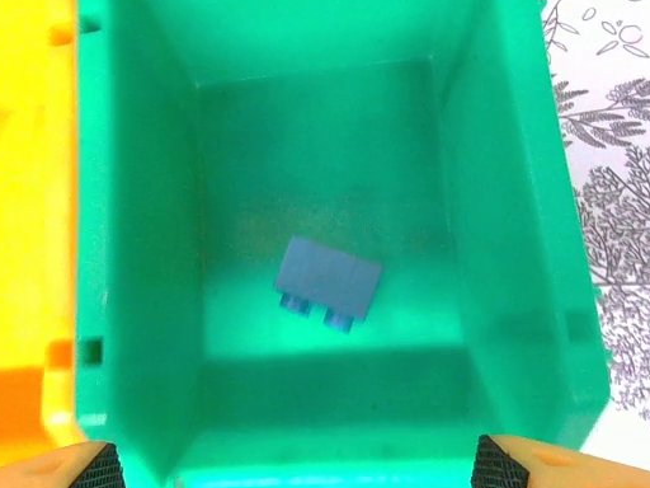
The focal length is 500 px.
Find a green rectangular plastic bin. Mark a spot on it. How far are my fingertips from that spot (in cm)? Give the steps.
Where the fingertips would meet: at (298, 461), depth ≈ 9.3 cm
Green rectangular plastic bin: at (359, 111), depth ≈ 20.0 cm
Forward = object depth - fingertip depth = 20.0 - 9.3 = 10.7 cm
Right of the fingertips ≈ 2.6 cm
Down from the fingertips ≈ -10.1 cm
Distance = sqrt(forward^2 + right^2 + down^2) = sqrt(10.7^2 + 2.6^2 + (-10.1)^2) = 14.9 cm
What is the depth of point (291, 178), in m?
0.199
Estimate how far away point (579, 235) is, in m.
0.112
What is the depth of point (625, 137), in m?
0.188
